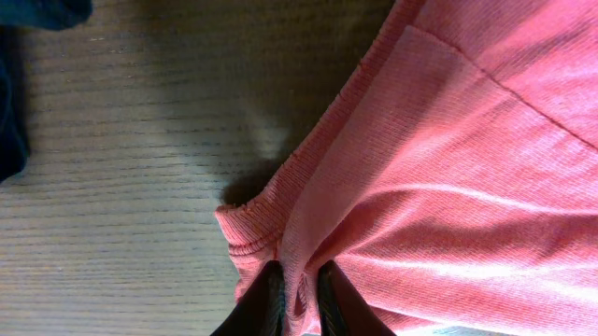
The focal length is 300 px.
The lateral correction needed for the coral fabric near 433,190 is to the right.
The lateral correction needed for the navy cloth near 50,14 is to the left.
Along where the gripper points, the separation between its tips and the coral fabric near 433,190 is 0.7 cm.
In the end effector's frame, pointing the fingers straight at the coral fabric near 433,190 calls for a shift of 4.0 cm right and 2.7 cm up.
